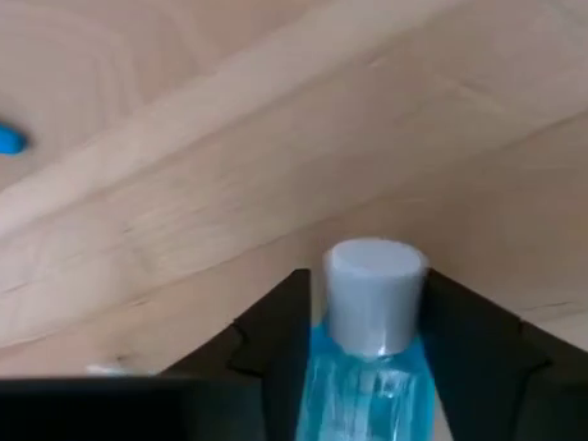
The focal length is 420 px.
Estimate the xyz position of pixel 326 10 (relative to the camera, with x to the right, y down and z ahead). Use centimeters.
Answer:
(0.7, -4.6, 9.1)

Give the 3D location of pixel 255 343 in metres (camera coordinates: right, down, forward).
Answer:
(-0.006, 0.019, 0.067)

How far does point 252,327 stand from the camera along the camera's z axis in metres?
0.072

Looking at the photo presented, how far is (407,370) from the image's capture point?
9.6cm

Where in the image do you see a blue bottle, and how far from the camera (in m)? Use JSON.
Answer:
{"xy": [364, 361], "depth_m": 0.094}

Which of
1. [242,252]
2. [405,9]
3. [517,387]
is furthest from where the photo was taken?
[242,252]

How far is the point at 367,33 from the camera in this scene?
0.288ft

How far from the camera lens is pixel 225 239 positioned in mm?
111

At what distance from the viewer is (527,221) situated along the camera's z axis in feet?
0.291

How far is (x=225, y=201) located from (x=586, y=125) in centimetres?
8.4

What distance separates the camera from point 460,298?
0.273 ft

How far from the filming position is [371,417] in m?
0.097

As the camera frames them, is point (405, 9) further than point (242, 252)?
No

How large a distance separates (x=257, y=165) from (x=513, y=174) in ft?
0.194

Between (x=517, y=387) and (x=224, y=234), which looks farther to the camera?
(x=224, y=234)

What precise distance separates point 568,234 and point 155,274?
106mm

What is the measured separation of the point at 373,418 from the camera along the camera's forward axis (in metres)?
0.097

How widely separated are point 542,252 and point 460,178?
0.085ft
